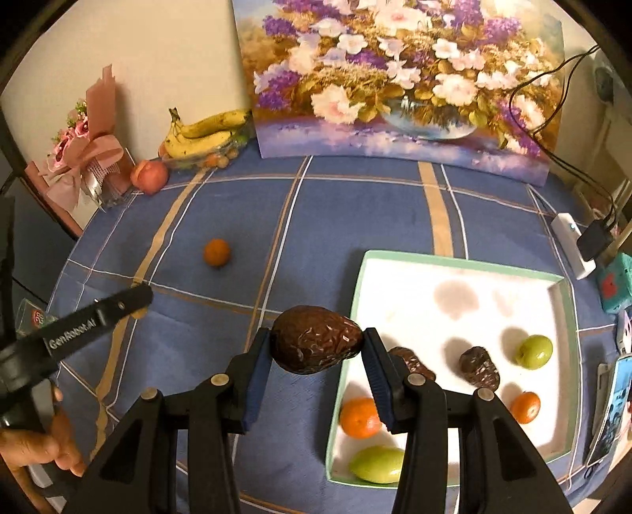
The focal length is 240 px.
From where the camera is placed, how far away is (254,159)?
0.43 metres

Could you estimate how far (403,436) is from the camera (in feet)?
0.58

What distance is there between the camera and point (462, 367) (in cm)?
18.3

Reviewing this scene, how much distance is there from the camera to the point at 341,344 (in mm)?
103

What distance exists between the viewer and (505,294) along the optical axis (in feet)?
0.75

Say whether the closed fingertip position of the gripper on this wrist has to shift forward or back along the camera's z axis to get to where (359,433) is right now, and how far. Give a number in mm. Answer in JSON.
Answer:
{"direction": "forward", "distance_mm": 35}

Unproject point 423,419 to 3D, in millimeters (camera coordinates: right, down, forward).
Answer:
(31, 42, 54)

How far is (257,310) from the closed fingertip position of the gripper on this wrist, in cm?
15.2

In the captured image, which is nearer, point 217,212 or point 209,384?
point 209,384

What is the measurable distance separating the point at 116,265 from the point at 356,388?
45.1 cm

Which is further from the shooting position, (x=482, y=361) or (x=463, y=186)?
(x=463, y=186)

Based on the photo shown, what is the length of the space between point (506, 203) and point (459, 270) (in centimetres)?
19.7

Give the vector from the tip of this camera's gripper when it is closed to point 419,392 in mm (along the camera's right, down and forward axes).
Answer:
(33, 2, -63)

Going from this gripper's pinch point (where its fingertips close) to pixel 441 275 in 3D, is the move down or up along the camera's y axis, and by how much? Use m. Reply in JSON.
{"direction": "up", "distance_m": 0.032}

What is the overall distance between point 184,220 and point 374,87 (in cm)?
38.0

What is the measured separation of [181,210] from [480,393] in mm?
460

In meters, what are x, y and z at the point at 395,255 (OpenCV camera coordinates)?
(0.086, -0.017, 0.248)

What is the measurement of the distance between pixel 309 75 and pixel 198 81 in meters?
0.26

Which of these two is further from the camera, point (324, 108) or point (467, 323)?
point (324, 108)

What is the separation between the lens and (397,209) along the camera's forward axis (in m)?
0.31

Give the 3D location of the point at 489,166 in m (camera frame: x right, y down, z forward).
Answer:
(0.321, -0.192, 0.327)

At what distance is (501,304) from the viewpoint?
22.3 centimetres

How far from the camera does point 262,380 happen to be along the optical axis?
86mm

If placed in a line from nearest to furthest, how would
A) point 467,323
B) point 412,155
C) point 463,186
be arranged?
point 467,323 → point 463,186 → point 412,155

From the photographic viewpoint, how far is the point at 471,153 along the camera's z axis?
1.062 ft

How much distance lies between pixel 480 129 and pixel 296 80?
318 mm

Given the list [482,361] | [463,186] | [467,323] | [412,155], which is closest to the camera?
[482,361]
